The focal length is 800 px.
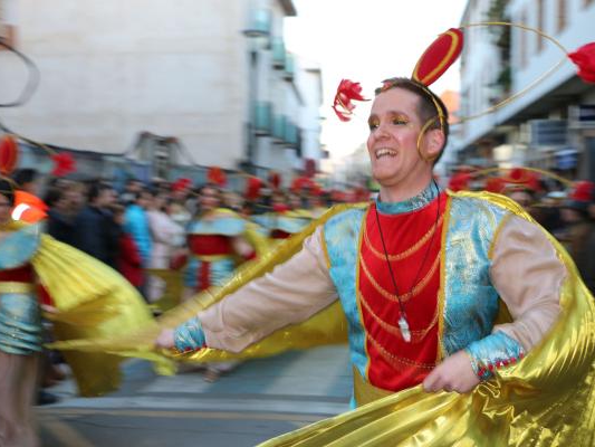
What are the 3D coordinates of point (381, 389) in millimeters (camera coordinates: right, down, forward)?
(249, 493, 2373)

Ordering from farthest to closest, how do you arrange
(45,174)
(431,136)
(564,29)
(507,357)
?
(564,29) > (45,174) > (431,136) > (507,357)

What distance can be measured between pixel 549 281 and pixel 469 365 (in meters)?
0.38

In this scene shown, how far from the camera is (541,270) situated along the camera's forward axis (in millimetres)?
2152

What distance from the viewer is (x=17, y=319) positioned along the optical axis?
457 centimetres

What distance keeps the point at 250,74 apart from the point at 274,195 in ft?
36.0

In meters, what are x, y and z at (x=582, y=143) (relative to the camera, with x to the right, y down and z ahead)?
(4.75, -1.33, 13.29)

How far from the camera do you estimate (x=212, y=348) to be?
2.62 meters

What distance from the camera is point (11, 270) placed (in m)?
4.58

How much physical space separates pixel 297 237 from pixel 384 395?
65cm

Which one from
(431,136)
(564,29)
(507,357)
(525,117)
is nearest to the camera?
(507,357)

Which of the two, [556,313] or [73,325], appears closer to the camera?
[556,313]

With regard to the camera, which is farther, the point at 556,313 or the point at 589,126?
the point at 589,126

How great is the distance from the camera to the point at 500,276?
7.26 ft

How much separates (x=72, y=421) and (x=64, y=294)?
173 centimetres

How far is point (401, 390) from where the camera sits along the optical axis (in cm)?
229

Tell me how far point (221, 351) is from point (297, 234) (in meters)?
0.47

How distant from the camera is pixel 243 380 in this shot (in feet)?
22.8

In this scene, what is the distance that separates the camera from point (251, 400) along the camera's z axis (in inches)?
242

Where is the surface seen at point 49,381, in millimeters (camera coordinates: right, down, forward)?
(-1828, 1166, 5911)

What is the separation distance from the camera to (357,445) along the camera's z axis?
2.00 m

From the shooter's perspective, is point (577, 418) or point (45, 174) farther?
point (45, 174)

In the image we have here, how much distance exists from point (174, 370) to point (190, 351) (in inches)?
5.8
